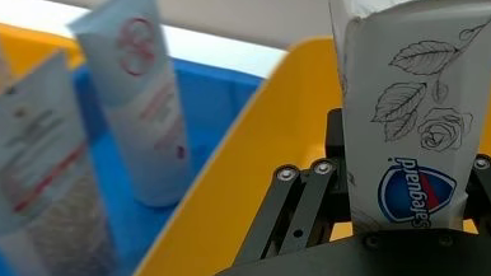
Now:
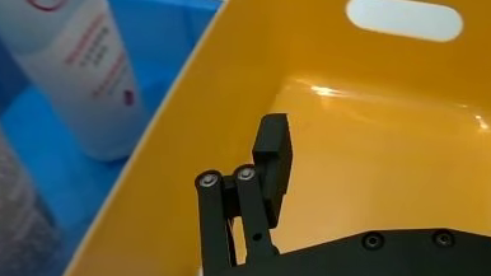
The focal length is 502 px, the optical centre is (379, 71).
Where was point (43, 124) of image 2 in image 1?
[108, 172]
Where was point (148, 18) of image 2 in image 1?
[202, 90]
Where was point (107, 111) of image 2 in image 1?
[164, 160]
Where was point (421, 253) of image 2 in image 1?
on the gripper
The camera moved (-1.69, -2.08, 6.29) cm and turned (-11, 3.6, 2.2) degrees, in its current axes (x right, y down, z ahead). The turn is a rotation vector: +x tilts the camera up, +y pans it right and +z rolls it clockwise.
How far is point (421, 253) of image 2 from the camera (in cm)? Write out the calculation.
Same point in image 1: it moves with the camera, so can't triangulate
Estimated depth ≈ 11.5 cm
